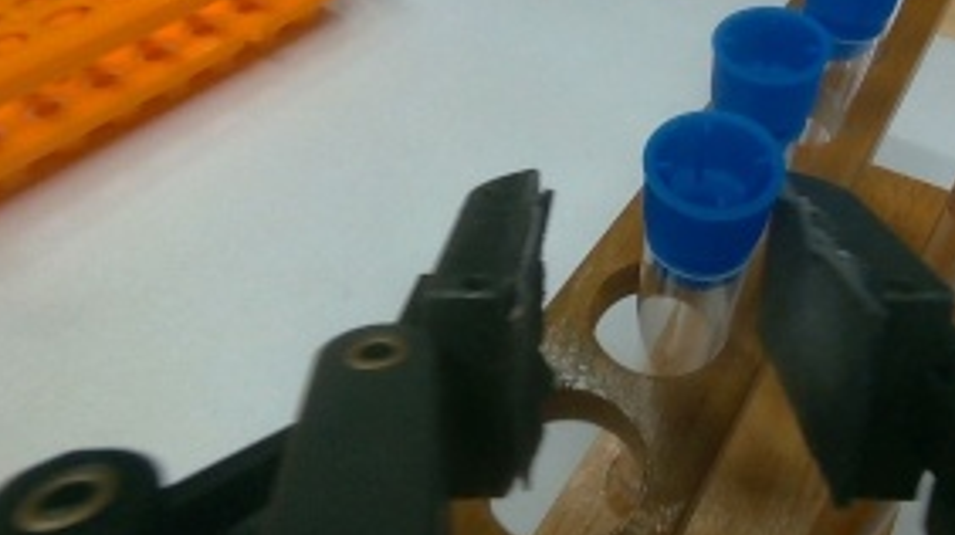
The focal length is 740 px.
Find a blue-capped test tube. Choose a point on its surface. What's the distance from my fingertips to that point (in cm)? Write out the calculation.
Where the fingertips would meet: at (639, 238), depth: about 11.2 cm
Blue-capped test tube: at (709, 154), depth: about 7.8 cm
Ahead = object depth - fingertip depth = 7.8 - 11.2 = -3.4 cm
Right of the fingertips: about 0.5 cm
Down from the fingertips: about -1.1 cm
Distance = sqrt(ahead^2 + right^2 + down^2) = sqrt((-3.4)^2 + 0.5^2 + (-1.1)^2) = 3.6 cm
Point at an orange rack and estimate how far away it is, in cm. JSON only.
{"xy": [55, 18], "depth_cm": 27.2}
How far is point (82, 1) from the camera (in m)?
0.276
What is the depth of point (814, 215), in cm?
8.7
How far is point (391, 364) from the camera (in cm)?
6.9
